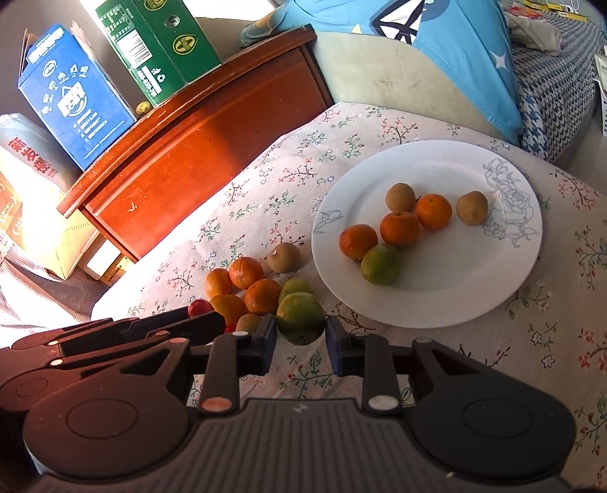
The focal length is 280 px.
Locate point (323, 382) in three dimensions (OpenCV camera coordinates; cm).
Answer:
(1.7, 9.0, 18.4)

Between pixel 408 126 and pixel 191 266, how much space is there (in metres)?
0.329

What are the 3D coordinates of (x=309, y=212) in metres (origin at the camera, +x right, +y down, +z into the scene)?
(0.011, -0.046, 0.305)

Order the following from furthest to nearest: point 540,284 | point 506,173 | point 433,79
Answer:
point 433,79 → point 506,173 → point 540,284

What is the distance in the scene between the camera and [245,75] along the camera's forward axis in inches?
14.26

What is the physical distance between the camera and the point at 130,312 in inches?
13.49

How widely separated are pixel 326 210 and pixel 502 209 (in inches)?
6.51

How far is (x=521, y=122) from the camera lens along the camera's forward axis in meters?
0.222

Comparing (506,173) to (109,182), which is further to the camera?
(109,182)

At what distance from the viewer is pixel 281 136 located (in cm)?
44.6

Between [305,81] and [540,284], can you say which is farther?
[305,81]

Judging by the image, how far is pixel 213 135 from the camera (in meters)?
0.396

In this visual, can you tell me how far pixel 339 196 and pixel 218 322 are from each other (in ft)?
0.604

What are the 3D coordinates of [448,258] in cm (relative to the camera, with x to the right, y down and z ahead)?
(11.3, 0.3, 19.3)

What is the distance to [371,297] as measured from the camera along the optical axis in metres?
0.198

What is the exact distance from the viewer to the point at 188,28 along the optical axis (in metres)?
0.268

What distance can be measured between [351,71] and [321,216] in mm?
273

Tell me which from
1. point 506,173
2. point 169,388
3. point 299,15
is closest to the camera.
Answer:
point 169,388

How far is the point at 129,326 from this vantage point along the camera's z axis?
0.548 ft

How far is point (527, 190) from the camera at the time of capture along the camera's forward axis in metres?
0.175

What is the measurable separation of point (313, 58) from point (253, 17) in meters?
0.416

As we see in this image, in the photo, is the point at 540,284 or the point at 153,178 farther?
the point at 153,178

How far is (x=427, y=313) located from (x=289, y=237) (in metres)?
0.165
